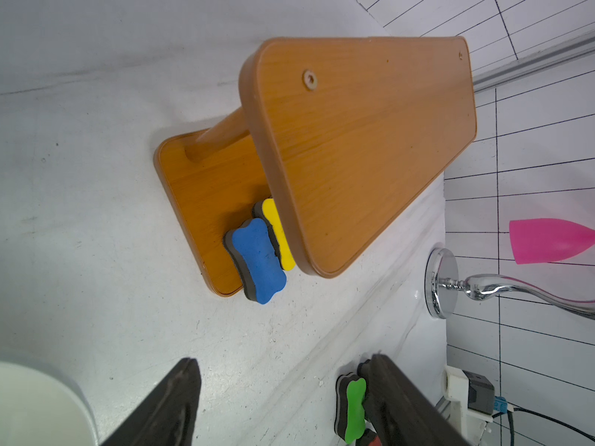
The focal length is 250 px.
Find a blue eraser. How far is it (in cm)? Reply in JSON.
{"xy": [246, 242], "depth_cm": 21.6}
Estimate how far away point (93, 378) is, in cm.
17.1
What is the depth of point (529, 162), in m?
0.559
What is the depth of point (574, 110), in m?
0.511
